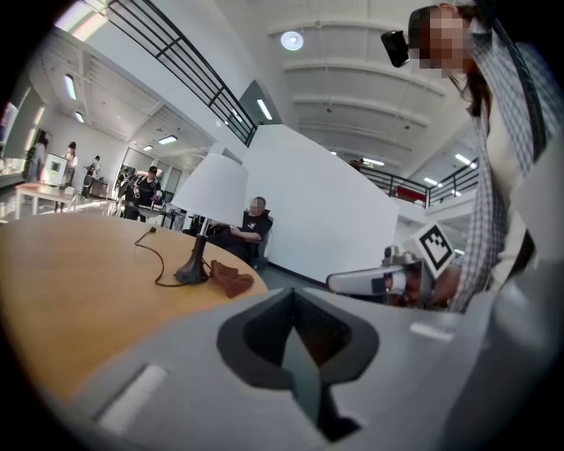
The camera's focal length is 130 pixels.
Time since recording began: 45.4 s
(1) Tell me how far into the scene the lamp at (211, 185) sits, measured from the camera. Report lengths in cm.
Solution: 28 centimetres.
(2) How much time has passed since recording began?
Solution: 45.4 s
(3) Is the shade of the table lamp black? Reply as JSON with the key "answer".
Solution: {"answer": "no"}
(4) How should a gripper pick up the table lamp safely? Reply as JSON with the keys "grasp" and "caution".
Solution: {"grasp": "hold it by the dark stem below the shade", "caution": "avoid squeezing the shade and keep clear of the cord"}
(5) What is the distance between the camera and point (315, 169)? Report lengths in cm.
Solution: 253 centimetres.
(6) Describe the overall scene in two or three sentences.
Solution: A wide-angle view shows a round wooden table holding a table lamp with a white shade and a small reddish-brown item beside its base. A person in a checked shirt with a head-mounted device stands close by on the right, holding a device with a black-and-white marker. Behind them is a large, bright indoor space with white walls, railings on an upper level and several other people.
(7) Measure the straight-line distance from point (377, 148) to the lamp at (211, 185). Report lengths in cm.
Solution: 652 centimetres.
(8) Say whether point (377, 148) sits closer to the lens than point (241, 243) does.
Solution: No.
